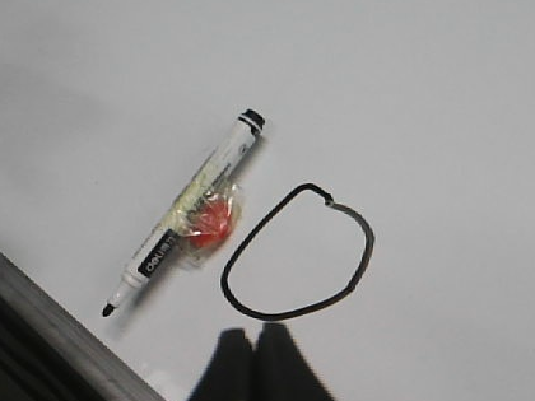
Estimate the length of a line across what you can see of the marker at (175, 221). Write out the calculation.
True size ≈ 14.0 cm
Endpoints: (105, 314), (258, 114)
Size in the image = √((258 - 105)² + (314 - 114)²) = 252 px
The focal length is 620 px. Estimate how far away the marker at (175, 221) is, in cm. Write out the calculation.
Depth = focal length × true size / size in the image = 620 × 14.0 / 252 = 34.4 cm
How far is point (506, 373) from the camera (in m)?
0.26
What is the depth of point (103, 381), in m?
0.34
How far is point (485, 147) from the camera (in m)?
0.31
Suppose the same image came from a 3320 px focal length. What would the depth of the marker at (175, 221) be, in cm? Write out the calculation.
Depth = focal length × true size / size in the image = 3320 × 14.0 / 252 = 184.4 cm
